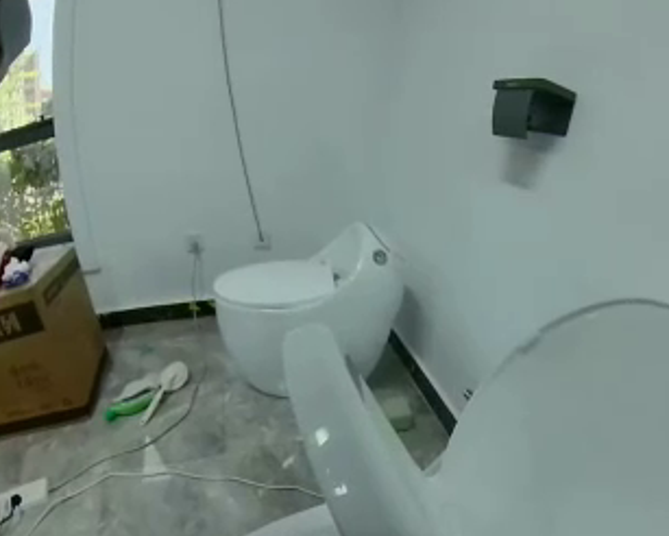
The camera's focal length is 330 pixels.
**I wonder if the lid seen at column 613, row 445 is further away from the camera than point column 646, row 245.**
nope

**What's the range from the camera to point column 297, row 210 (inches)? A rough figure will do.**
68 inches

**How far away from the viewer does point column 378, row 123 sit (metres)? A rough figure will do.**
1.63 metres

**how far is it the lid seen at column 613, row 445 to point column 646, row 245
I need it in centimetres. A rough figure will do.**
41 centimetres

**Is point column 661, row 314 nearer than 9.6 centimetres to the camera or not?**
nope

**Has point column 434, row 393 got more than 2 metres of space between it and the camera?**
nope

